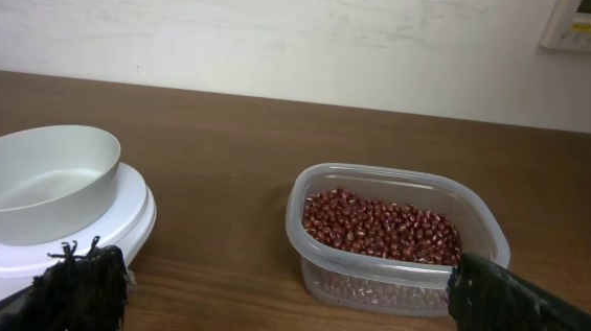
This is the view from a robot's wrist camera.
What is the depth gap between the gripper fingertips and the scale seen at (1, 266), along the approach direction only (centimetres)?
Around 10.7 cm forward.
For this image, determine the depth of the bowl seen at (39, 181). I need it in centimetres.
Depth: 31.0 cm.
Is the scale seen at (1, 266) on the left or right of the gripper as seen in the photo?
Left, I think.
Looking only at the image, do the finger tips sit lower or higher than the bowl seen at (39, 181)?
The finger tips are lower in the image.
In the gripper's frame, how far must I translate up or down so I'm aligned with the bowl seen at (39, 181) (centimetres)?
Go 9.0 cm down.
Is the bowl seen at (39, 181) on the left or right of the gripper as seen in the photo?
That's left.
